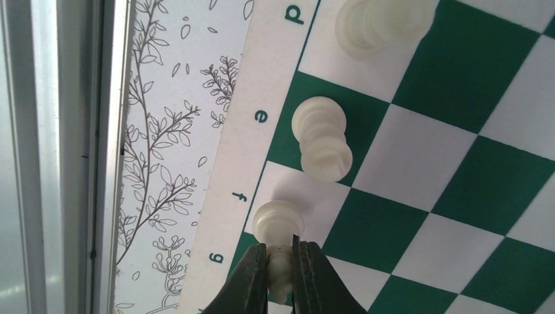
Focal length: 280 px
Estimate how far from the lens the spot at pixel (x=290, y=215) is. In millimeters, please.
111
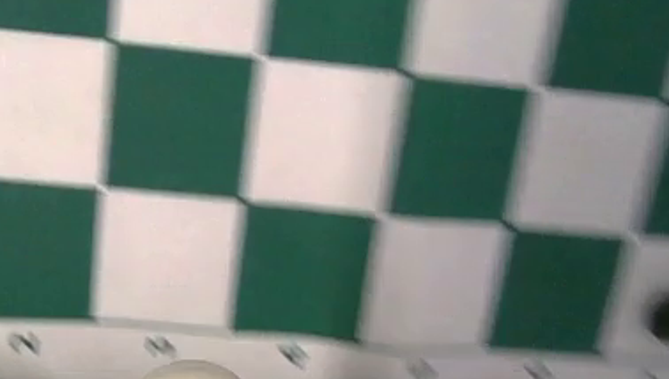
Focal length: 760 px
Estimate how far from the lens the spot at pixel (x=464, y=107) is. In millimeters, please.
208
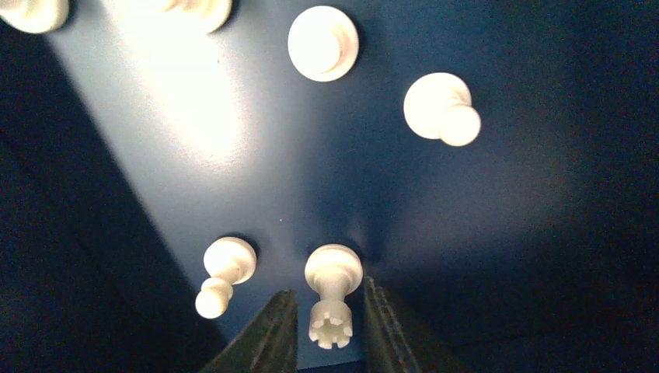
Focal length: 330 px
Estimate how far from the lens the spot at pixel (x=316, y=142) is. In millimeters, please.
89
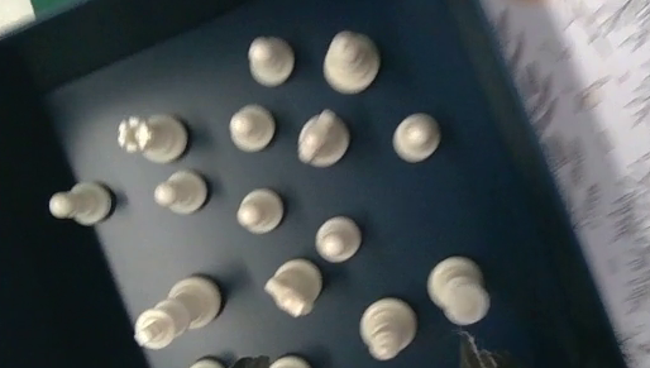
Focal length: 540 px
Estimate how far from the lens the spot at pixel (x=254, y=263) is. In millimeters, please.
211
